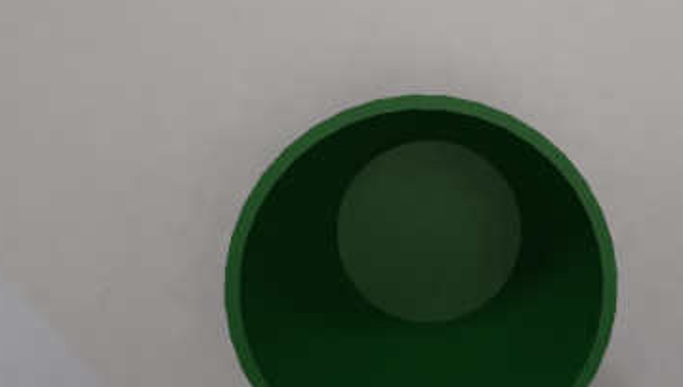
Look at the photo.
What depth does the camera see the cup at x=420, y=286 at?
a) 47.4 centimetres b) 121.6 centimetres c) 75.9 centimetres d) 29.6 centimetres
d
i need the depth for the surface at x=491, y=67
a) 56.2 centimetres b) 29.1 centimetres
b
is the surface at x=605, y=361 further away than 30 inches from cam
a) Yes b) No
b
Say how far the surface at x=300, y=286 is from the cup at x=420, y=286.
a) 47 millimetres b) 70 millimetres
a
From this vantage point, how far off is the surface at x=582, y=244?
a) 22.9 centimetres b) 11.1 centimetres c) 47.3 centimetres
a
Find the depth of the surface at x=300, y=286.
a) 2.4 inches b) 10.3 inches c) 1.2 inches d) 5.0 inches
b
